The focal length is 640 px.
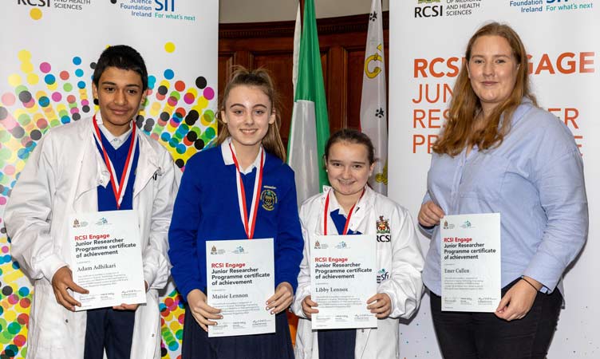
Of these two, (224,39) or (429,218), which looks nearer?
(429,218)

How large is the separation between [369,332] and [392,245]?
426 mm

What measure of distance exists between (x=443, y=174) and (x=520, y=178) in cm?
35

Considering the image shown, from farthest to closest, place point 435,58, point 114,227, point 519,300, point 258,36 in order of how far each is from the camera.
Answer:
point 258,36 > point 435,58 > point 114,227 > point 519,300

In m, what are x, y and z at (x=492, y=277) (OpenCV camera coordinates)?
(0.73, 0.37, 2.41)

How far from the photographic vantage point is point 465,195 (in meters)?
2.53

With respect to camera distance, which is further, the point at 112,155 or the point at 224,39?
the point at 224,39

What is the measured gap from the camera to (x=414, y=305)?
299 cm

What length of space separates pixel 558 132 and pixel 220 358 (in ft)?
5.40

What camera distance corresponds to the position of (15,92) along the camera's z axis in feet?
11.9

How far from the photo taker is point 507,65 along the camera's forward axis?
2537 millimetres

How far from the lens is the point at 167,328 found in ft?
13.0

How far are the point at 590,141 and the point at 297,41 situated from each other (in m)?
2.43

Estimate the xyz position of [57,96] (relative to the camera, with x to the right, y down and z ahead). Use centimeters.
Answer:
(-141, -48, 372)

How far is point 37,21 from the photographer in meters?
3.62

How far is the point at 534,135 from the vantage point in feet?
7.82

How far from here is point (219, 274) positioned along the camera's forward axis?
8.82 feet

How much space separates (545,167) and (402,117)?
1.66 metres

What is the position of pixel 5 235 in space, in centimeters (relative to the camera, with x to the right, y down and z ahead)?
(-169, 32, 366)

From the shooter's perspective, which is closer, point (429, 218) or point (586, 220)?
point (586, 220)

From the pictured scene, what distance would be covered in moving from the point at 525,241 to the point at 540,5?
1.79m

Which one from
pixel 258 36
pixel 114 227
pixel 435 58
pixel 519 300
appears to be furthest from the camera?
pixel 258 36

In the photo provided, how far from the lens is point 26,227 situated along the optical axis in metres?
2.79
